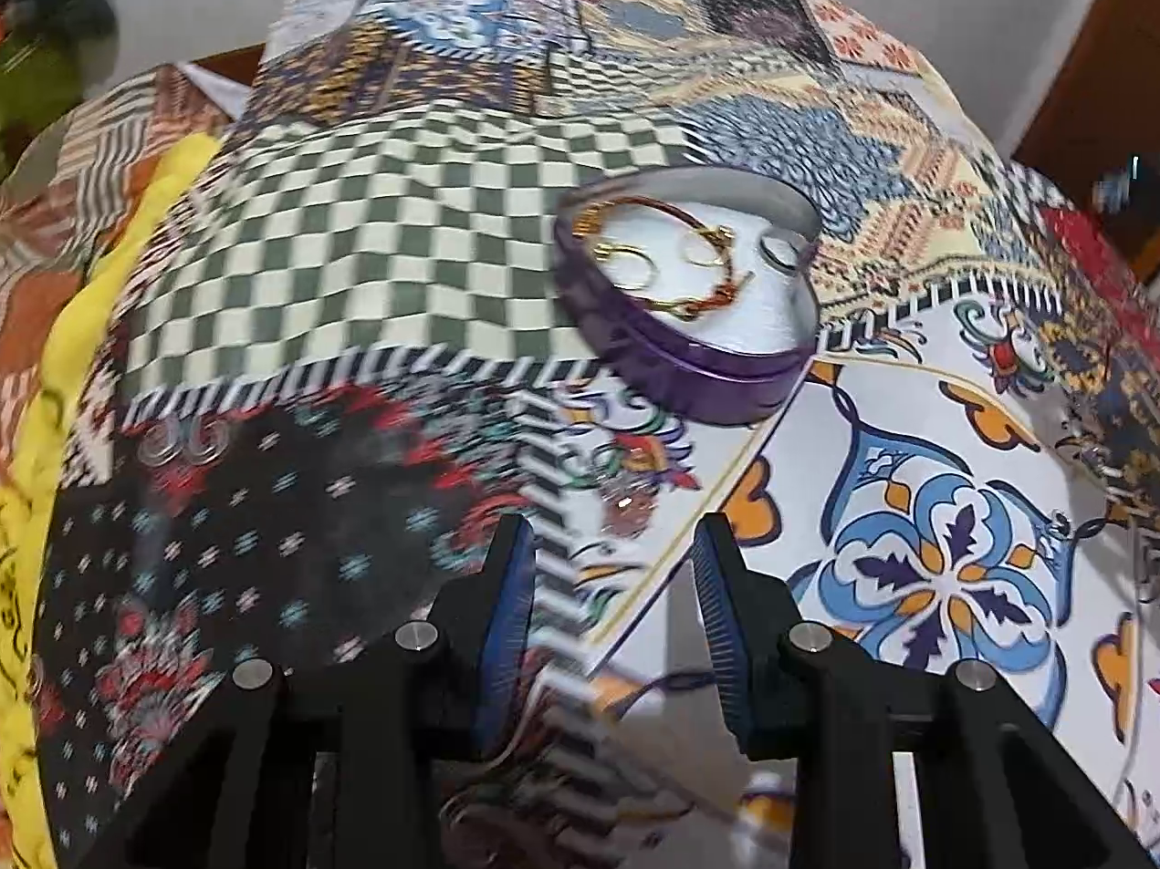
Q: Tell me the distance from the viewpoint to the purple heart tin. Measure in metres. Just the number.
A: 0.166
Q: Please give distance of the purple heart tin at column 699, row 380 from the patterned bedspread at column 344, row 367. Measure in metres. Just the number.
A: 0.113
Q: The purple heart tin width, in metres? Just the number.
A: 0.087
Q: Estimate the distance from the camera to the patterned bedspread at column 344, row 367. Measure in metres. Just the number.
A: 0.167
